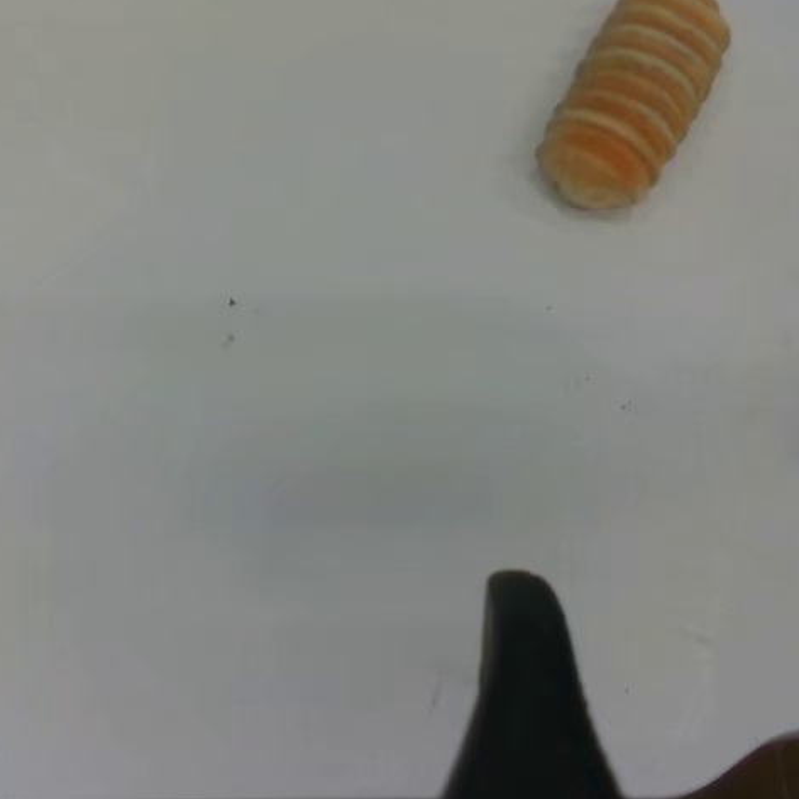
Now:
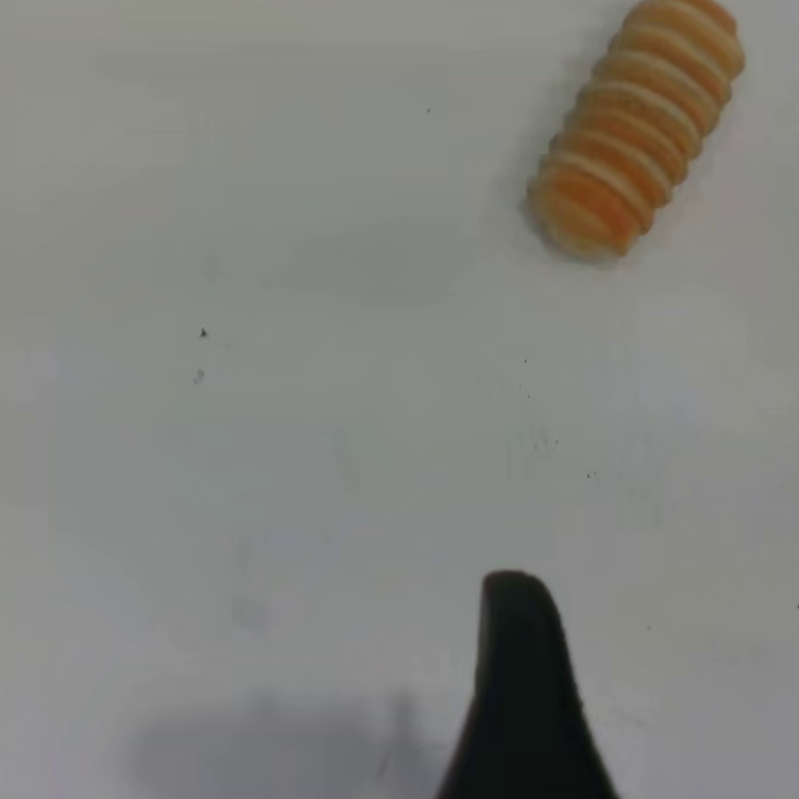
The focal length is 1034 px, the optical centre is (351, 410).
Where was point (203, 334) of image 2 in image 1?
[232, 303]
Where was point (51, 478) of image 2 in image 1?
[84, 439]
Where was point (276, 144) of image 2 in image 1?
[294, 136]
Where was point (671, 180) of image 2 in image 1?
[674, 135]
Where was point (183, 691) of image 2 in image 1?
[222, 636]
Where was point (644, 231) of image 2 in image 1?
[653, 183]
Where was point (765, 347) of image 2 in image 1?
[785, 284]
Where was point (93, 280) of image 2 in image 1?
[123, 260]
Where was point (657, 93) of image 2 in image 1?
[652, 57]
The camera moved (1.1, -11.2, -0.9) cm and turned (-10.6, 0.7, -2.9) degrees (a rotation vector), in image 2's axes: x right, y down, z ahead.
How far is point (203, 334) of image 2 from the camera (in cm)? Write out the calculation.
Match in image 1: (232, 303)
Lens distortion: small
Without the rotation = (232, 303) rotated by (10.6, -0.7, 2.9) degrees = (225, 97)
Disparity in y = 97 - 334 = -237 px
Pixels from centre = 97 - 410 = -313 px
Depth = (focal length · move down - pixels from centre · move ahead) / disparity = (1034 · (-11.2) - (-313) · (-0.9)) / (-237) = (-11580.8 - 281.7) / (-237) = -11862.5 / (-237) = 50.1 cm
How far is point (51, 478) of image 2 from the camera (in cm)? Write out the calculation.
Match in image 1: (84, 439)
Lens distortion: small
Without the rotation = (84, 439) rotated by (10.6, -0.7, 2.9) degrees = (71, 232)
Disparity in y = 232 - 478 = -246 px
Pixels from centre = 232 - 410 = -178 px
Depth = (focal length · move down - pixels from centre · move ahead) / disparity = (1034 · (-11.2) - (-178) · (-0.9)) / (-246) = (-11580.8 - 160.2) / (-246) = -11741 / (-246) = 47.7 cm
